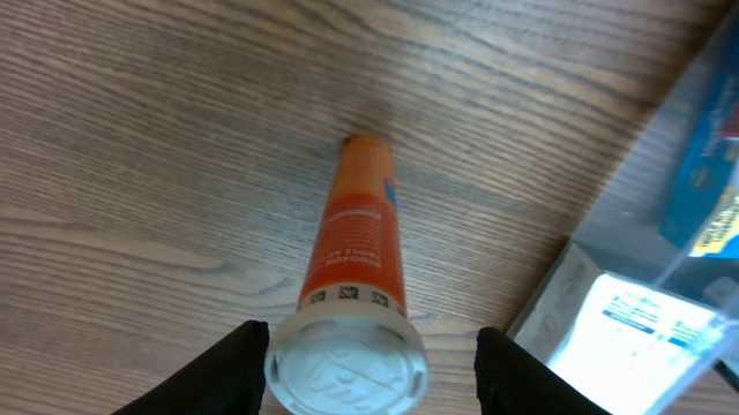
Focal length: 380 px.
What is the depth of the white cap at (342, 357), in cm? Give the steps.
Physical size: about 3.4 cm
Edge pixels: (266, 357), (424, 357)
Size in the image = 424 - 266 = 158 px
Distance = focal length * physical size / size in the image = 380 * 3.4 / 158 = 8.2 cm
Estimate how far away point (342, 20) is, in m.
0.17
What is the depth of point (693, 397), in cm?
27.5
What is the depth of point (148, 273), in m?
0.23
